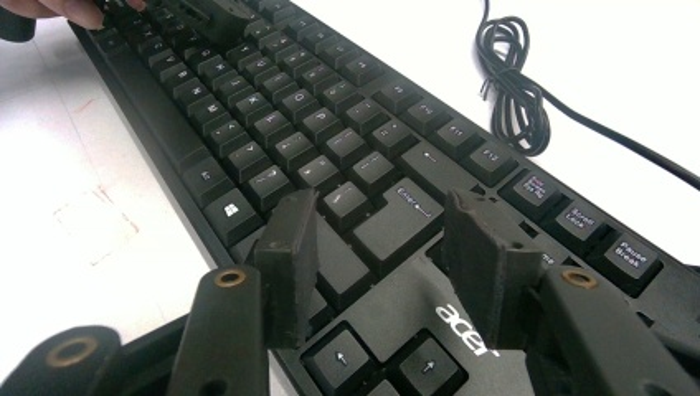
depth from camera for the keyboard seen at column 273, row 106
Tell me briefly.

The keyboard seen at column 273, row 106 is at a depth of 0.18m.

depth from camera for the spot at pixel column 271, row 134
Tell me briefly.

The spot at pixel column 271, row 134 is at a depth of 0.17m.

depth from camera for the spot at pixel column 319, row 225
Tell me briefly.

The spot at pixel column 319, row 225 is at a depth of 0.14m.

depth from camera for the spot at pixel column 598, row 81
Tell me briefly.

The spot at pixel column 598, row 81 is at a depth of 0.21m.

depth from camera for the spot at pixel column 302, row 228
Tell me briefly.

The spot at pixel column 302, row 228 is at a depth of 0.08m.

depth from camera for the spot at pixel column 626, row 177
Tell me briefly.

The spot at pixel column 626, row 177 is at a depth of 0.17m.

